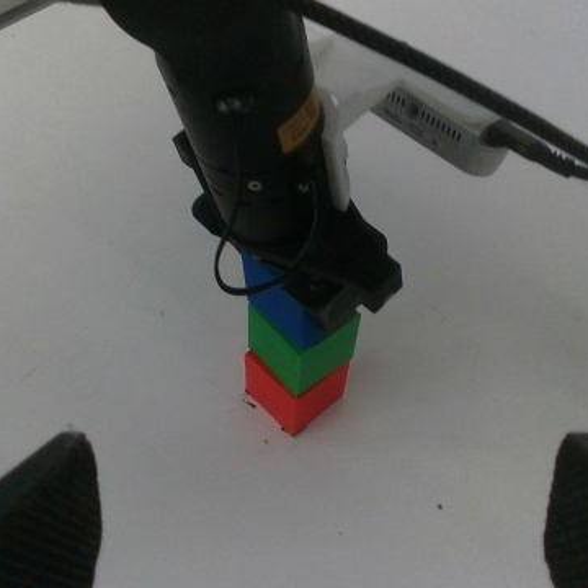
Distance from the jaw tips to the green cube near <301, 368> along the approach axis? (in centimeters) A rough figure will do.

Something like 30 centimeters.

